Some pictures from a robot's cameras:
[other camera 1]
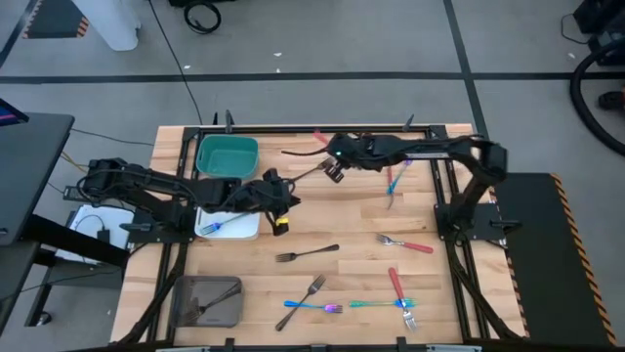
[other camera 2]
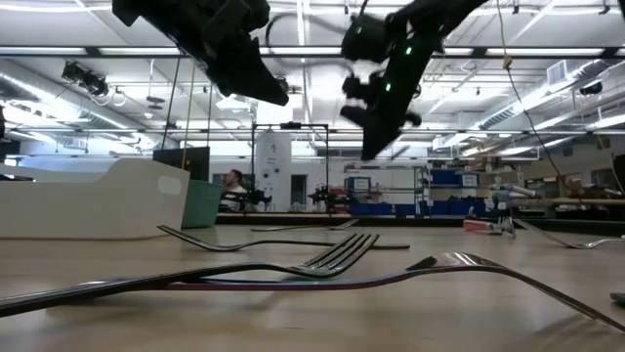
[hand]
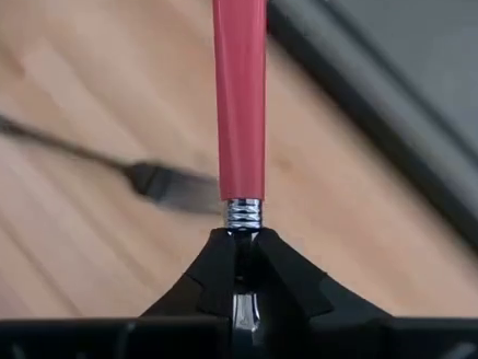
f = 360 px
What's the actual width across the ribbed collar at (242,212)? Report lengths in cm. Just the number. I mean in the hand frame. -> 1.0
